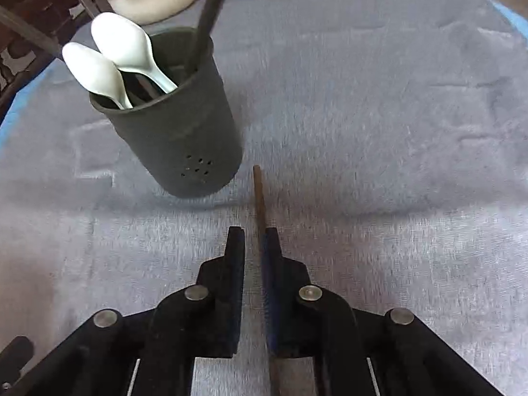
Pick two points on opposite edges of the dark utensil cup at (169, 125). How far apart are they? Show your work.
True size ≈ 7.2 cm
Edge pixels: (135, 154), (222, 81)
Size in the image = √((222 − 135)² + (154 − 81)²) = 114 px
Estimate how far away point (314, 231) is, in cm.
18.9
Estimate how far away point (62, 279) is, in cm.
19.6
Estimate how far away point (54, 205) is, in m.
0.24
